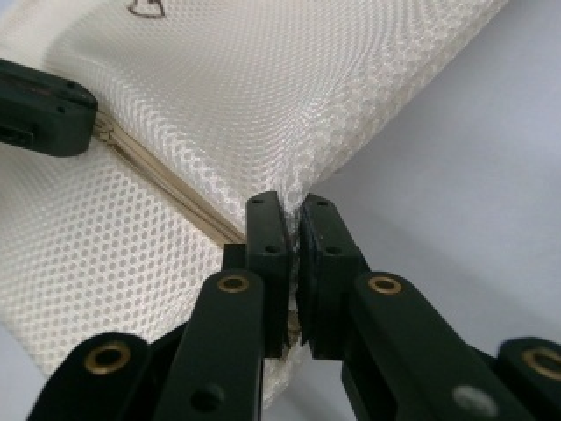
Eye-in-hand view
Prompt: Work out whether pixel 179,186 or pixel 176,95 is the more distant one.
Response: pixel 176,95

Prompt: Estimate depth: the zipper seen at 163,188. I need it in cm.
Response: 14 centimeters

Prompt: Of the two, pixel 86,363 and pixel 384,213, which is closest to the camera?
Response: pixel 86,363

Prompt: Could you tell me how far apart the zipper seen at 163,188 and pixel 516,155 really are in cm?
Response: 13 centimeters

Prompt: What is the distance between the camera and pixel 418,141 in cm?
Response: 16 centimeters

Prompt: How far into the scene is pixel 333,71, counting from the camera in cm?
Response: 17 centimeters

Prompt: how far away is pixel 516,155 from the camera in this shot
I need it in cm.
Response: 15 centimeters

